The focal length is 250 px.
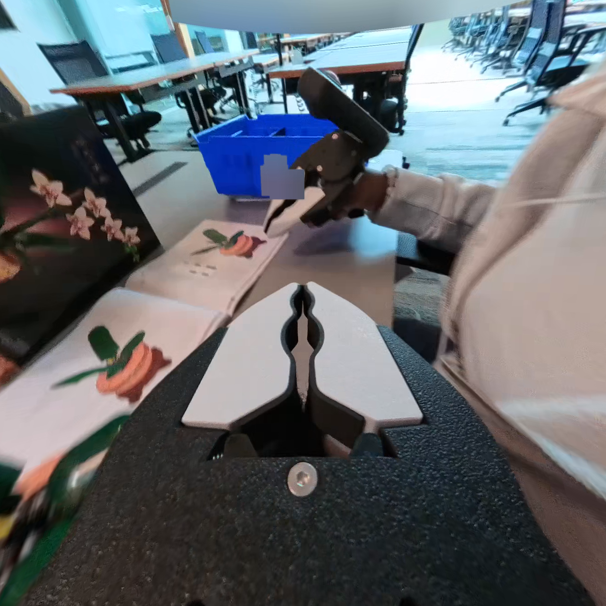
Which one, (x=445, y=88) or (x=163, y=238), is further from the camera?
(x=445, y=88)

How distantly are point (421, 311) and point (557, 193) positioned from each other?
40.07 inches

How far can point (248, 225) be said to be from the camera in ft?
1.46

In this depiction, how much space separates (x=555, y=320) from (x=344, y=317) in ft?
0.50

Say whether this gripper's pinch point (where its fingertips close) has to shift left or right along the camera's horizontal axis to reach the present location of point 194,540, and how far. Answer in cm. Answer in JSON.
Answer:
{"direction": "left", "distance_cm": 1.8}

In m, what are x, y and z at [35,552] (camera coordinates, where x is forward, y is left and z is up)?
(0.171, 0.180, -0.168)

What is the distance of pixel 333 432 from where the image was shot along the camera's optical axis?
73mm

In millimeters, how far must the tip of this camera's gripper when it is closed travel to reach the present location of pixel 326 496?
107

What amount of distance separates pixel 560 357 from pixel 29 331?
1.538 ft

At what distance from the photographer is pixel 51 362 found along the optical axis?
0.28 meters

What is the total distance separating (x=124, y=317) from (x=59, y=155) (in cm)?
18.7

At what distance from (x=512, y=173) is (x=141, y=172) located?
80.3 centimetres

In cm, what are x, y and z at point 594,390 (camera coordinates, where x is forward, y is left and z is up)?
(13.1, -15.0, -4.5)

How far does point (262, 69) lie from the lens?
3579mm

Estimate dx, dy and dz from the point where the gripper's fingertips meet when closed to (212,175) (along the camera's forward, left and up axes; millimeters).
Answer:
(341, 173, 234)

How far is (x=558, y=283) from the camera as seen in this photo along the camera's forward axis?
164mm

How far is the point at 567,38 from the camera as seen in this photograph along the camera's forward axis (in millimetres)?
2476

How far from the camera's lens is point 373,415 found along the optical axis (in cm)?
6.5

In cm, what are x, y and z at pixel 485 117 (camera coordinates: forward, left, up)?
(299.3, -215.3, 218.3)

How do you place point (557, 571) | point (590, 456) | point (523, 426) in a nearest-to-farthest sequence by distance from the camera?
point (557, 571) < point (590, 456) < point (523, 426)

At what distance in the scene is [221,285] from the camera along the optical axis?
34.0 cm

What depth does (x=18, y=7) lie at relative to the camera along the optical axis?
3.23 meters

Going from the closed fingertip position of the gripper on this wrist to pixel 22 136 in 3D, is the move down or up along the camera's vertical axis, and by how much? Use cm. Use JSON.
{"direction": "up", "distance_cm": 15.3}

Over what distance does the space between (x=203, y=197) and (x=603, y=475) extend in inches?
24.85

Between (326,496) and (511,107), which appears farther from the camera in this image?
(511,107)

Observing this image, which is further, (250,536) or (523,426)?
(523,426)

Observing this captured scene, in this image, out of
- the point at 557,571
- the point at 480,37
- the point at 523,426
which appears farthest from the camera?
the point at 480,37
